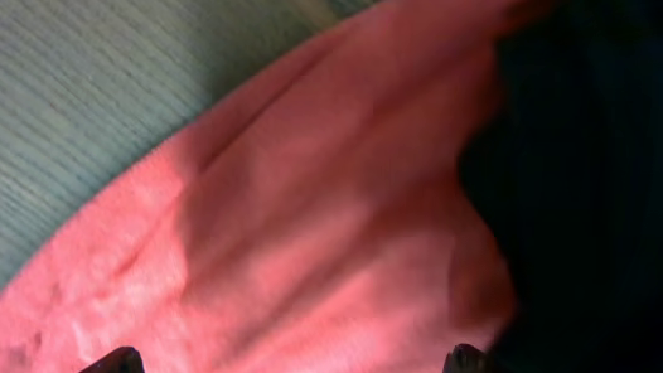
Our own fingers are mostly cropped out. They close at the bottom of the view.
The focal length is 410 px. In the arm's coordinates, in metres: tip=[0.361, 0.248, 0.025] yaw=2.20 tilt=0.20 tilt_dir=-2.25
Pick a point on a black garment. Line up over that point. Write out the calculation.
Black garment: pixel (579, 165)
Where the gripper would land: (297, 307)
Gap right in the image ≈ 0.072 m
Gap up in the image ≈ 0.046 m
Image right, in the arm's axes = (cos(yaw), sin(yaw)) = (cos(2.20), sin(2.20)) = (-0.589, 0.808)
Image up, in the arm's axes = (-sin(yaw), cos(yaw)) = (-0.808, -0.589)
Move = gap right * image right + gap up * image up = 0.072 * (-0.589, 0.808) + 0.046 * (-0.808, -0.589) = (-0.080, 0.031) m
New position = tip + move = (0.361, 0.248) + (-0.080, 0.031) = (0.281, 0.279) m
Length of the move = sqrt((-0.080)^2 + 0.031^2) = 0.086 m
Lined up to begin with (within 0.02 m)? 0.086 >= 0.02, so no
